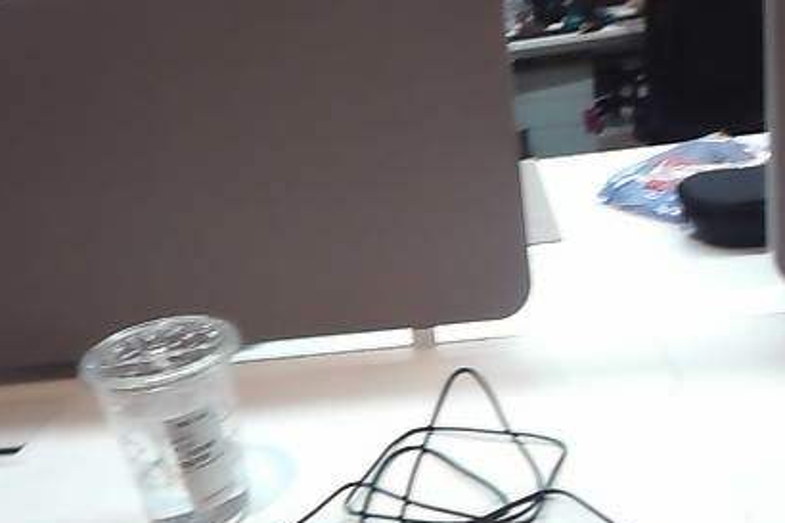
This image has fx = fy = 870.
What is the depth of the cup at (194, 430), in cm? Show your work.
Real size ≈ 13.7 cm
Opposite edges: (143, 324), (237, 517)
Size in pixels = sqrt((237 - 143)^2 + (517 - 324)^2) = 215 px
Depth = focal length * real size / size in pixels = 870 * 13.7 / 215 = 55.4 cm
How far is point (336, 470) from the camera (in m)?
0.607
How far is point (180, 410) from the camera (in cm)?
51.1
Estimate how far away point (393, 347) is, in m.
0.796
